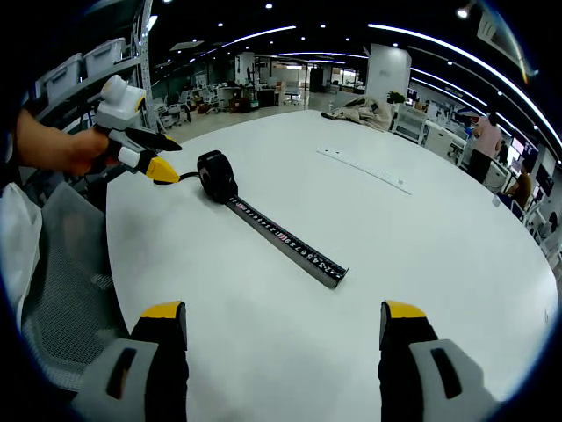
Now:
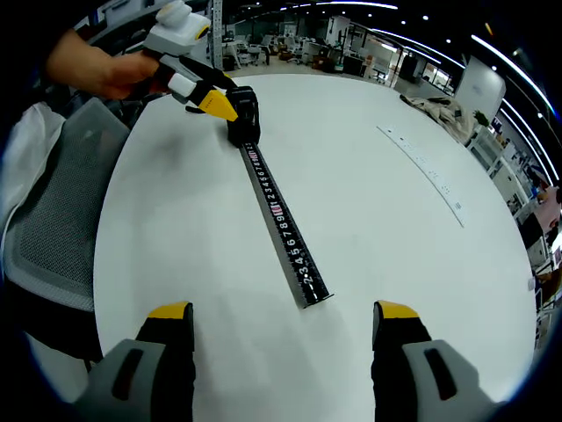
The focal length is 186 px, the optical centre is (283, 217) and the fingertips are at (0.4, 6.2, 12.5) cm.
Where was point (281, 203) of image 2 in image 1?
[282, 231]
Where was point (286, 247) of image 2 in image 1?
[303, 256]
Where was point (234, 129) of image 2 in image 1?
[216, 189]
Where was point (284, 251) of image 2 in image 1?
[304, 259]
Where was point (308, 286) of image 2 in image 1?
[330, 272]
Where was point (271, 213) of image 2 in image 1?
[280, 240]
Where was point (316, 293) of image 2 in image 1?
[337, 274]
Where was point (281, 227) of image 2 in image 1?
[291, 245]
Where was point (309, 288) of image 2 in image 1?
[331, 273]
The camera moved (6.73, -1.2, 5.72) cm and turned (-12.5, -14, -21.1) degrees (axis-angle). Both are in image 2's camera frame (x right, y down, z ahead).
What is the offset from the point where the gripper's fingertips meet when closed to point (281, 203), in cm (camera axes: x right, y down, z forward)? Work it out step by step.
In image 1: (282, 231)
Lens distortion: small
Without the rotation = (282, 231) rotated by (12.5, 14, 21.1) degrees = (330, 198)
Disparity in x = 330 − 281 = 49 px
Pixels from centre = 330 − 283 = 47 px
Depth = (focal length × move right − pixels from centre × move ahead) / disparity = (186 × 6.73 − 47 × 5.72) / 49 = (1251.78 − 268.84) / 49 = 982.94 / 49 = 20.1 cm
Right of the camera = (x − centre x) × depth / focal length = (281 − 283) × 20.1 / 186 = -0.2 cm
Down from the camera = (y − centre y) × depth / focal length = (203 − 217) × 20.1 / 186 = -1.5 cm
Offset = (right, down, depth) − fingertips = (-0.2, -1.5, 20.1) − (0.4, 6.2, 12.5) = (-0.6, -7.7, 7.6) cm
Would closing now pinch that exact spot? no
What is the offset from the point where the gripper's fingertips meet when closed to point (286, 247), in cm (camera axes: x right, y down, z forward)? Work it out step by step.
In image 1: (303, 256)
Lens distortion: small
Without the rotation = (303, 256) rotated by (12.5, 14, 21.1) degrees = (340, 230)
Disparity in x = 340 − 286 = 54 px
Pixels from centre = 340 − 283 = 57 px
Depth = (focal length × move right − pixels from centre × move ahead) / disparity = (186 × 6.73 − 57 × 5.72) / 54 = (1251.78 − 326.04) / 54 = 925.74 / 54 = 17.1 cm
Right of the camera = (x − centre x) × depth / focal length = (286 − 283) × 17.1 / 186 = 0.3 cm
Down from the camera = (y − centre y) × depth / focal length = (247 − 217) × 17.1 / 186 = 2.8 cm
Offset = (right, down, depth) − fingertips = (0.3, 2.8, 17.1) − (0.4, 6.2, 12.5) = (-0.1, -3.4, 4.6) cm
Would closing now pinch that exact spot? no
